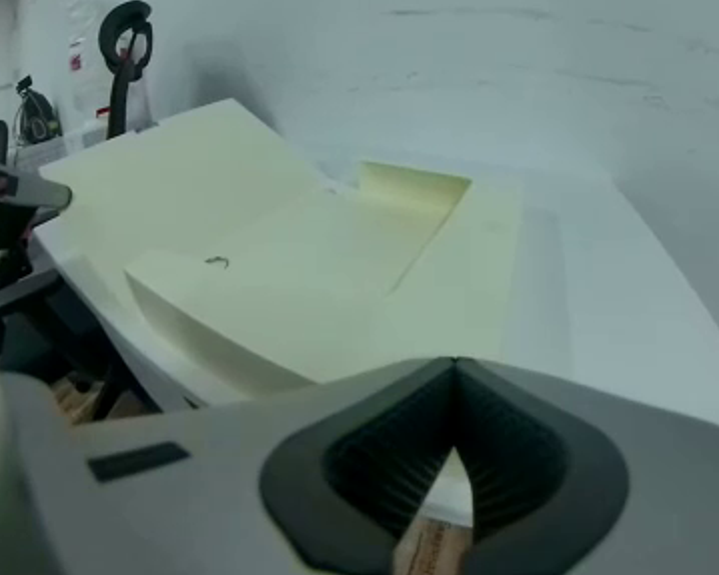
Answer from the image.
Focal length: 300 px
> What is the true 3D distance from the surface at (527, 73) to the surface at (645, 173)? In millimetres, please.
324
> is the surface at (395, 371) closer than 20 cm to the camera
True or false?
True
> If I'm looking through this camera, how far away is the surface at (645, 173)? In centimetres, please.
38.7
